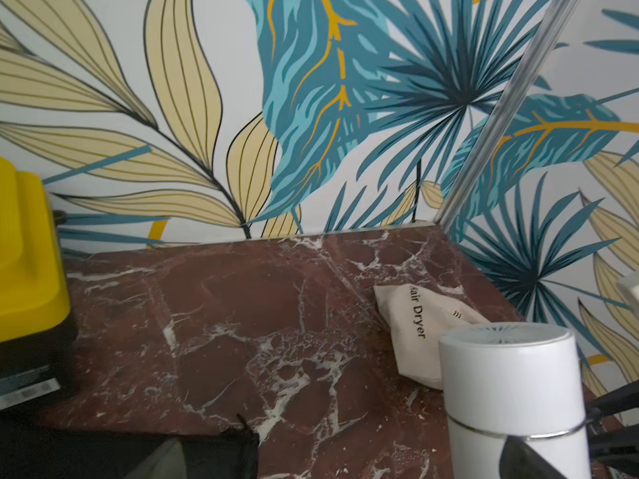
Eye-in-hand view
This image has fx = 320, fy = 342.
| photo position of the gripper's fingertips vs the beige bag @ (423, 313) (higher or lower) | lower |
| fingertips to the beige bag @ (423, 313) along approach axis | 33.4 cm |
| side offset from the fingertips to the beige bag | 12.1 cm right |
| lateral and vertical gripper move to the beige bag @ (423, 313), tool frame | 12.1 cm right and 18.1 cm down |
